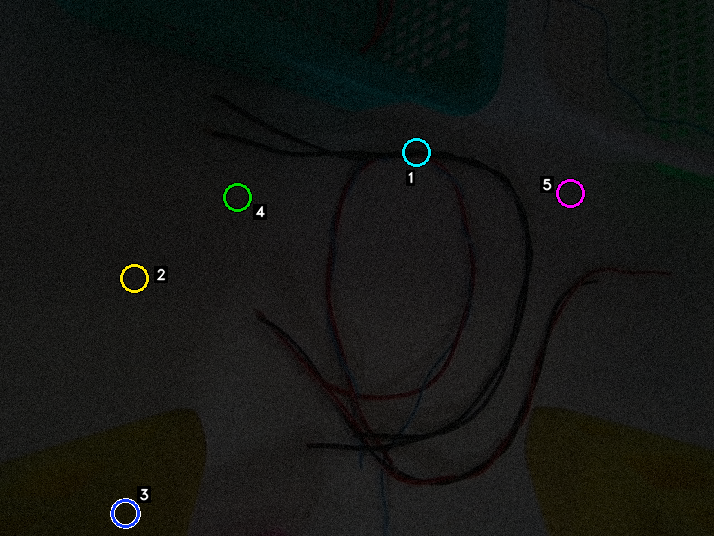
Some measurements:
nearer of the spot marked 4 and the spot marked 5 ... The spot marked 4
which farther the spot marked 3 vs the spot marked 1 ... The spot marked 1
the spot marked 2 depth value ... 249 millimeters
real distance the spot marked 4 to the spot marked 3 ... 231 millimeters
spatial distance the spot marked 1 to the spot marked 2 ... 215 millimeters
